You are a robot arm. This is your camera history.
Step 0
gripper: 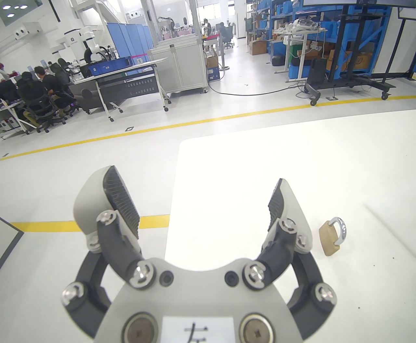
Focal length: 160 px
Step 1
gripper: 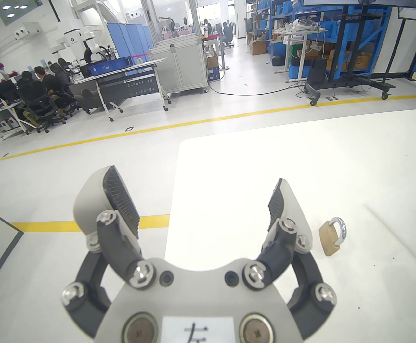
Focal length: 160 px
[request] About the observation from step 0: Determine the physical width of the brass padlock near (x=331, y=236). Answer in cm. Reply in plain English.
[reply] That'd be about 4.1 cm.
